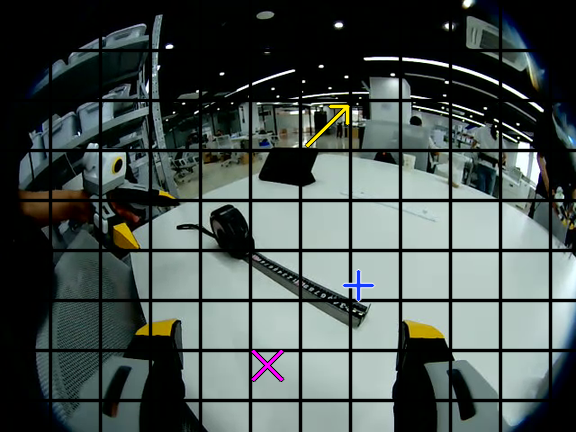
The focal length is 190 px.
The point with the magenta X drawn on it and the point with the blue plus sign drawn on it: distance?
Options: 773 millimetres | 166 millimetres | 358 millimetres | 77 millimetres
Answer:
166 millimetres
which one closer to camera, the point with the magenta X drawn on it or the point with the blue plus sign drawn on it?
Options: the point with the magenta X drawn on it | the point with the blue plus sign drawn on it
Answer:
the point with the magenta X drawn on it
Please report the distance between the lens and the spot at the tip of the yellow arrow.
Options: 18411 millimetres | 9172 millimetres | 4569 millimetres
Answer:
4569 millimetres
